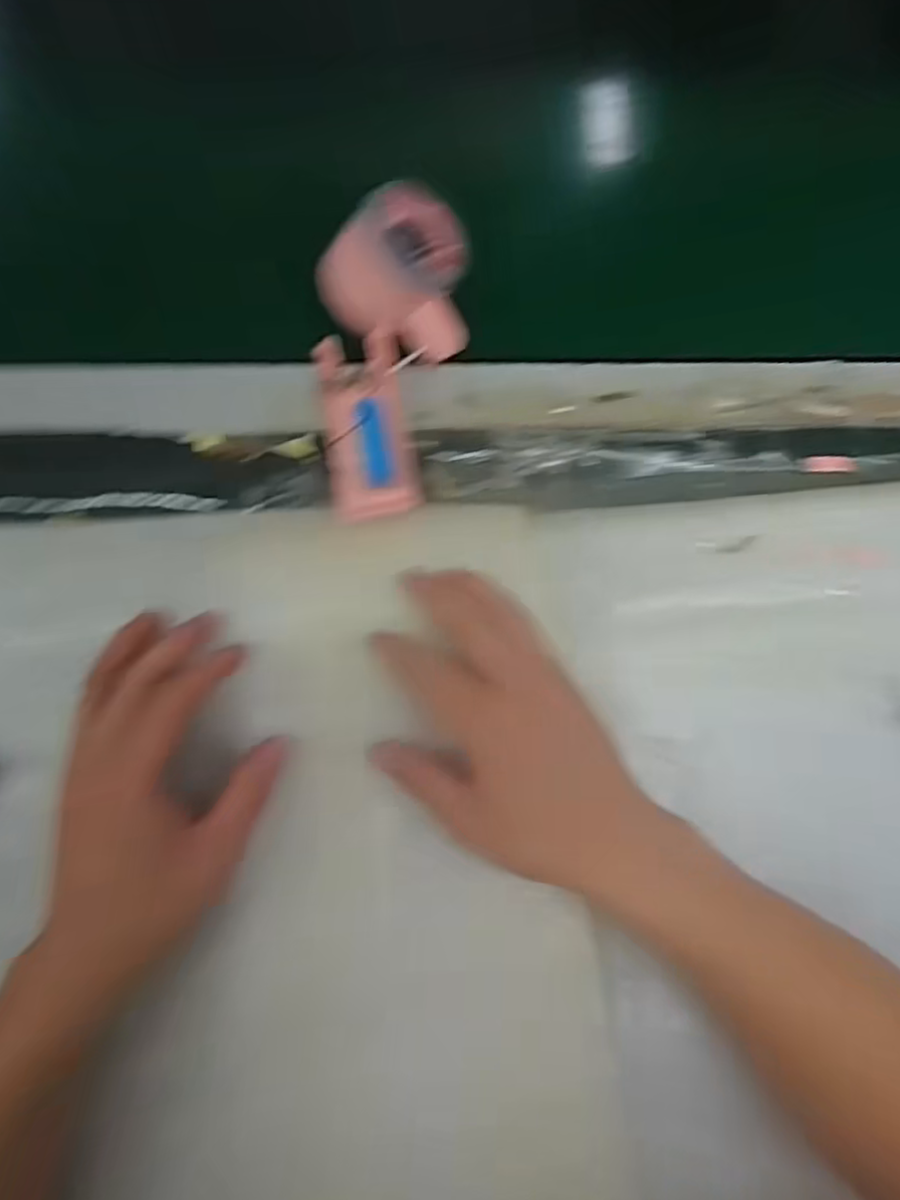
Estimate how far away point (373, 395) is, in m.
0.353
